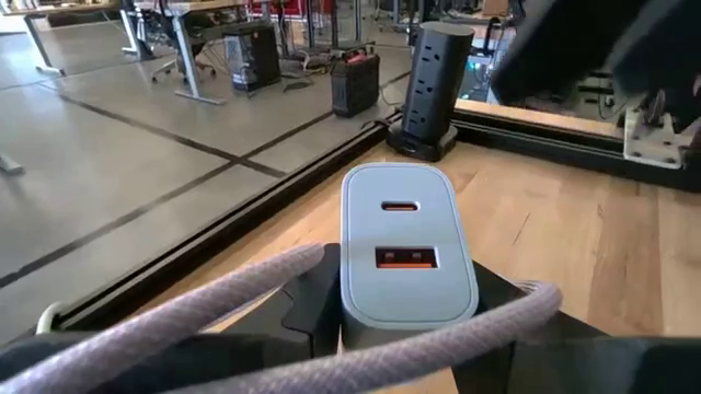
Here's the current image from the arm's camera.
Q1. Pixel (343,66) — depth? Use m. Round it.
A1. I'd estimate 2.53 metres.

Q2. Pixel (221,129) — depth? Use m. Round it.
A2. I'd estimate 2.63 metres.

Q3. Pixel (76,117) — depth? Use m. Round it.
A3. I'd estimate 2.91 metres.

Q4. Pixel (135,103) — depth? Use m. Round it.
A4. I'd estimate 3.16 metres.

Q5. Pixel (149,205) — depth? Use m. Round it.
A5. I'd estimate 1.84 metres.

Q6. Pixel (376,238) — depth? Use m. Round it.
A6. I'd estimate 0.08 metres.

